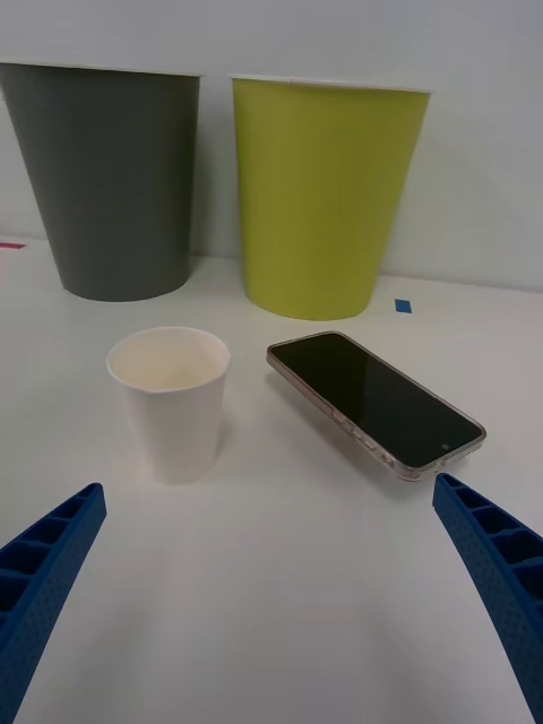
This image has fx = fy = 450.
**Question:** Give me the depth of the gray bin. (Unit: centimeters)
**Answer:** Approximately 43.3 cm.

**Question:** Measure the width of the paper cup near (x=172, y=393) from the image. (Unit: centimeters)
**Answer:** Approximately 6.0 cm.

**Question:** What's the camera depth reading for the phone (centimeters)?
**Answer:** Approximately 28.8 cm.

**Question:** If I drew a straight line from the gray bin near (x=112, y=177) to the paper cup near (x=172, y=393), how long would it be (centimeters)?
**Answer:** Approximately 29.8 cm.

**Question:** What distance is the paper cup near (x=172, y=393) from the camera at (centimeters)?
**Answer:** Approximately 23.6 cm.

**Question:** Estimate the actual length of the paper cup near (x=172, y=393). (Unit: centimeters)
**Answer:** Approximately 9.7 cm.

